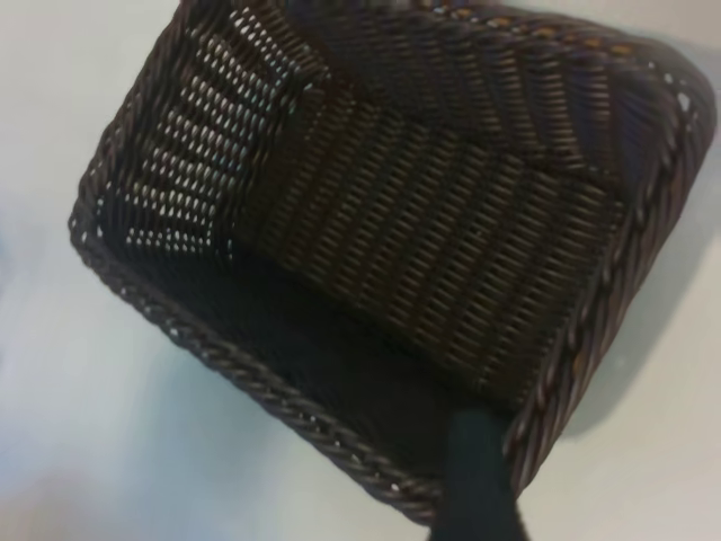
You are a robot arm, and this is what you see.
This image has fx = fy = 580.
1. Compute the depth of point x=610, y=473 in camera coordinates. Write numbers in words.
Ten inches
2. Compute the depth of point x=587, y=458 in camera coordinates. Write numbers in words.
Ten inches
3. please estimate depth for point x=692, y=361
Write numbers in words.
Ten inches
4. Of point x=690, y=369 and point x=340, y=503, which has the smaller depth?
Point x=690, y=369
